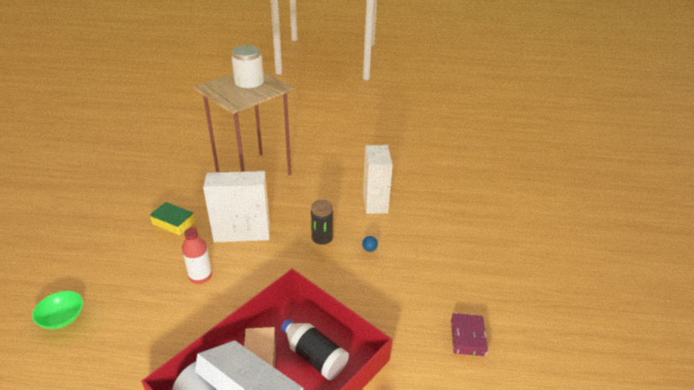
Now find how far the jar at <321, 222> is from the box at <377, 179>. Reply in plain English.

Roughly 0.7 feet in a straight line.

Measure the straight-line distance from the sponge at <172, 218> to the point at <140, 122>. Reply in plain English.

That's roughly 2.1 feet.

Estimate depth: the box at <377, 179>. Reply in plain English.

Looks like 4.7 feet.

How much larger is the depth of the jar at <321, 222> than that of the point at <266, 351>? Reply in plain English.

My estimate is 0.9 feet.

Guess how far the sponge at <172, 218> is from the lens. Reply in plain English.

The camera is 4.6 feet from the sponge at <172, 218>.

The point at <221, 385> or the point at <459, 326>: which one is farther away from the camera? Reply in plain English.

I'd go with the point at <459, 326>.

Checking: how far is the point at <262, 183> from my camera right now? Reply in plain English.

About 4.2 feet.

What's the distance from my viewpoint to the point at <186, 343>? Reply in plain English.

Close to 3.7 feet.

